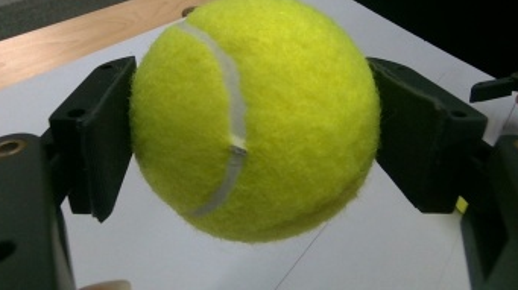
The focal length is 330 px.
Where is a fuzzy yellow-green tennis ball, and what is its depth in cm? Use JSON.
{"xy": [255, 110], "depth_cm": 7.3}
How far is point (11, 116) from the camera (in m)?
0.302
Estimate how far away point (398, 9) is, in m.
1.005
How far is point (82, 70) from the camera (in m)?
0.357
